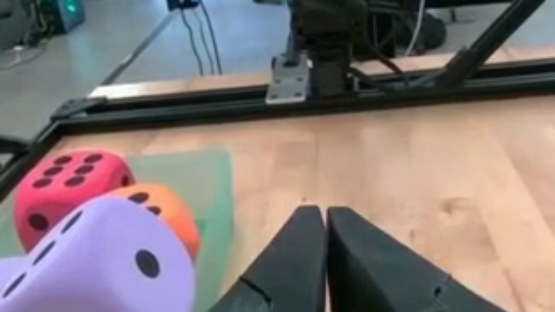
From the camera, how far is the dice seen at (115, 270)? Roughly is fine.
=> Roughly 29 cm from the viewpoint.
Give me the depth of the spot at pixel (326, 270). Roughly is fine.
=> Depth: 9 cm.
Compare the depth of the spot at pixel (421, 270) and the spot at pixel (143, 74). Which is farther?
=> That would be the spot at pixel (143, 74).
Let me know the depth of the spot at pixel (416, 205). Roughly is fine.
=> Looks like 52 cm.
Which one's nearer, the spot at pixel (494, 118) or the spot at pixel (171, 309)?
=> The spot at pixel (171, 309) is closer to the camera.
Find the distance between the spot at pixel (41, 111) and the camera. Roughly is fine.
=> Roughly 306 cm.
What's the straight distance from the dice seen at (115, 270) over to the spot at pixel (171, 309)? Roughly is fine.
=> They're about 4 cm apart.
